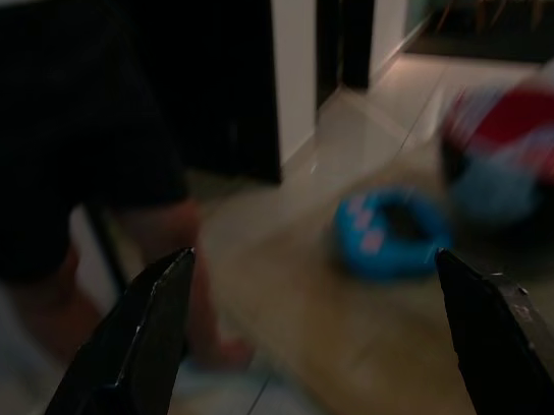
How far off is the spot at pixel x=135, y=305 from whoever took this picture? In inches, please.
It's about 3 in away.
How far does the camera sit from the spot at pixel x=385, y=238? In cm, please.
Looks like 32 cm.
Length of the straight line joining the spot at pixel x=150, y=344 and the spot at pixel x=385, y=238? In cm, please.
I'd say 27 cm.
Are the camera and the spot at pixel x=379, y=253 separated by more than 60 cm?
no
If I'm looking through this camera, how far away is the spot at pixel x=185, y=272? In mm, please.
Its depth is about 104 mm.
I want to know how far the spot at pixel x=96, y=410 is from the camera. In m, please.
I'd say 0.06 m.
